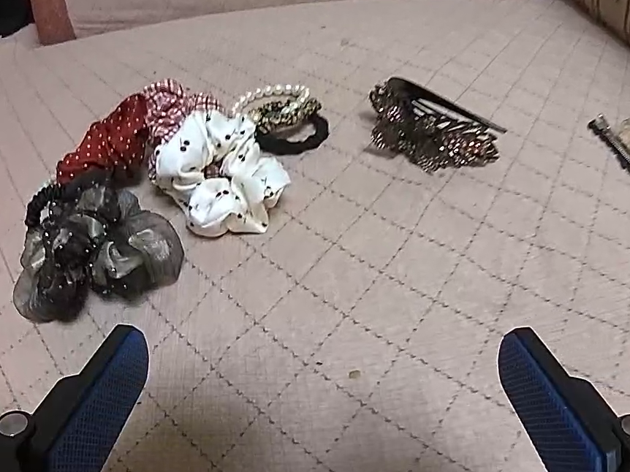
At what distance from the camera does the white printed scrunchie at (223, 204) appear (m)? It's roughly 0.248 meters from the lens.
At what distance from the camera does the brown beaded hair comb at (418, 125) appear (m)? It's roughly 0.283 meters from the lens.
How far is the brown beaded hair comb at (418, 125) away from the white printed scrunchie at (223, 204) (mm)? Around 132 millimeters.
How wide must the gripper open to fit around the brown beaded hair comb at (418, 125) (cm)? Close to 4.8 centimeters.
